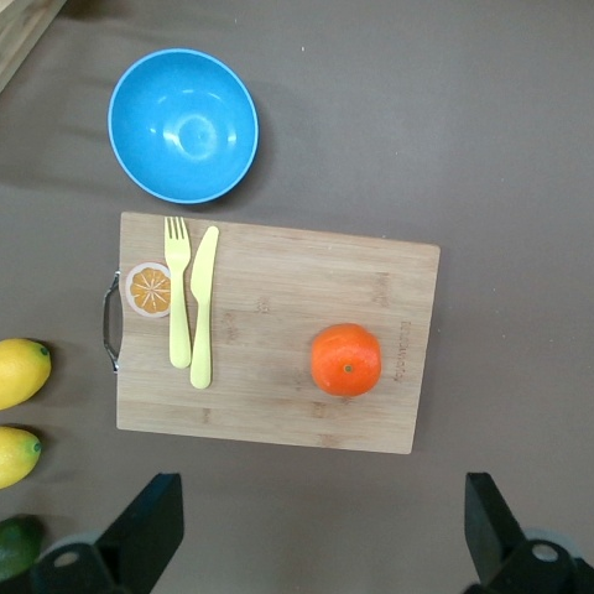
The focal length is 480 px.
Question: With the camera held level facing south, which way from centre lies the blue bowl seen at (182,120), west or east?
Answer: east

Question: If a gripper carried one of them right in front of its camera, which would leave more of the scene visible, the blue bowl seen at (182,120) or the orange seen at (347,353)?
Answer: the orange

Question: Lit by the same flash from equal distance, which of the blue bowl seen at (182,120) or the orange seen at (347,353) would block less of the light?
Answer: the orange

